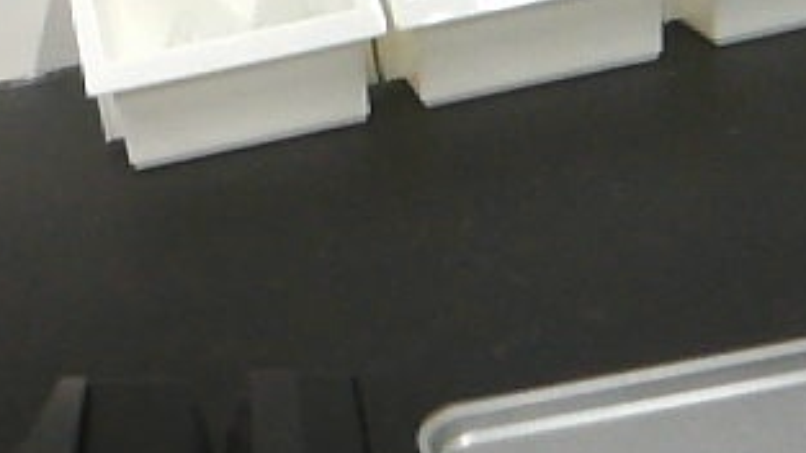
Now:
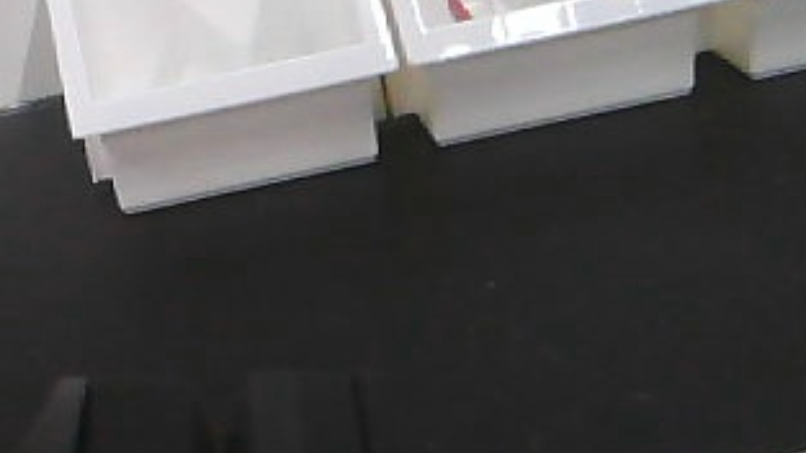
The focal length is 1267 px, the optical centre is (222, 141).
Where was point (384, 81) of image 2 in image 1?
[375, 44]
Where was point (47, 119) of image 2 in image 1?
[63, 86]
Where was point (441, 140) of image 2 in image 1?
[428, 101]
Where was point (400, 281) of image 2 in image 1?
[386, 223]
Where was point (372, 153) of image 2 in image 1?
[363, 113]
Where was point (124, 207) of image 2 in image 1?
[135, 163]
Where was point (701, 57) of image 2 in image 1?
[670, 26]
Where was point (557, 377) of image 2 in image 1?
[522, 300]
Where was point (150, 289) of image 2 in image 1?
[160, 233]
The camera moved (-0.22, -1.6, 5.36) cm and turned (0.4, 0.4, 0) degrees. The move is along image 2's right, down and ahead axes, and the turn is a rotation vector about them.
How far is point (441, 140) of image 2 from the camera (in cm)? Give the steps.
Match in image 1: (428, 101)
Lens distortion: small
Without the rotation = (428, 101) rotated by (-0.4, -0.4, 0) degrees = (419, 110)
Disparity in y = 110 − 140 = -30 px
Pixels from centre = 110 − 141 = -31 px
Depth = (focal length × move down − pixels from centre × move ahead) ÷ disparity = (1267 × (-1.6) − (-31) × 5.36) ÷ (-30) = (-2027.2 − (-166.16)) ÷ (-30) = -1861.04 ÷ (-30) = 62.0 cm
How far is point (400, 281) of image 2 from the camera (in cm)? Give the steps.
Match in image 1: (386, 223)
Lens distortion: small
Without the rotation = (386, 223) rotated by (-0.4, -0.4, 0) degrees = (377, 232)
Disparity in y = 232 − 281 = -49 px
Pixels from centre = 232 − 141 = 91 px
Depth = (focal length × move down − pixels from centre × move ahead) ÷ disparity = (1267 × (-1.6) − 91 × 5.36) ÷ (-49) = (-2027.2 − 487.76) ÷ (-49) = -2514.96 ÷ (-49) = 51.3 cm
